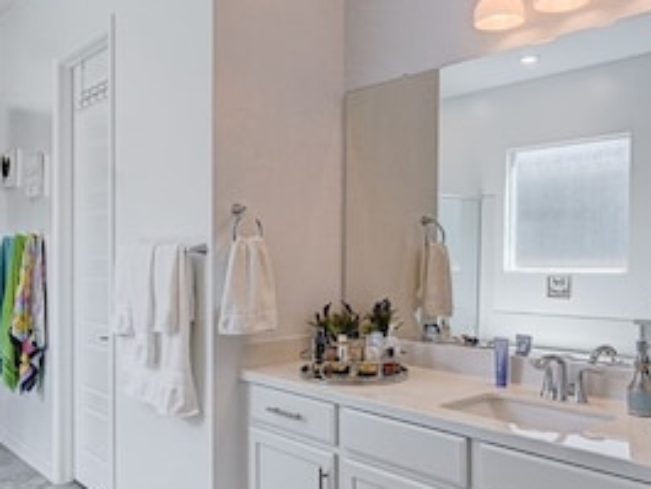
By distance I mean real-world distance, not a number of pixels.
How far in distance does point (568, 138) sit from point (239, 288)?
127 centimetres

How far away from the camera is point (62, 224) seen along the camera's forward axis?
3703 mm

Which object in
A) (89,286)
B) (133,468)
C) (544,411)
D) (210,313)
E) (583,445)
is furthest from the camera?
(89,286)

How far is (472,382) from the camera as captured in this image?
2415 millimetres

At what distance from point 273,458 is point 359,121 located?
1451 millimetres

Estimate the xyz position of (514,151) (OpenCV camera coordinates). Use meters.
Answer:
(0.68, -0.34, 2.47)

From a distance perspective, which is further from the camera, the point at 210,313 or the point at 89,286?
the point at 89,286

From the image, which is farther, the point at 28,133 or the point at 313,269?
the point at 28,133

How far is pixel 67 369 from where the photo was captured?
369 cm

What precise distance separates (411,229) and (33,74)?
8.92 ft

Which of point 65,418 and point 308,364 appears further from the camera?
point 65,418

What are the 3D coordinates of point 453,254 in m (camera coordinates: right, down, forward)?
(0.50, 0.04, 2.64)

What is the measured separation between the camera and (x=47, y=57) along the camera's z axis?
3829mm

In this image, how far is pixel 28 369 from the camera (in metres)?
3.82

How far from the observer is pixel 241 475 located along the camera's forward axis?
101 inches

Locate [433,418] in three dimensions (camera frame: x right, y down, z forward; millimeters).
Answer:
(302, 500, 1896)

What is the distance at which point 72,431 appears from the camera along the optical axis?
3724 mm

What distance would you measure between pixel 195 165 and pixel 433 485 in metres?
1.46

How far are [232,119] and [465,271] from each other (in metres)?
1.08

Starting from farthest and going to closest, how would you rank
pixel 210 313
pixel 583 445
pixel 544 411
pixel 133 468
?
pixel 133 468, pixel 210 313, pixel 544 411, pixel 583 445

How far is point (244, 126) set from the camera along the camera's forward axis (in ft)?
8.43

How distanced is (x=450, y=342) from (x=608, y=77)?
43.5 inches

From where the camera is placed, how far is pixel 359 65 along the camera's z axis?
290 centimetres
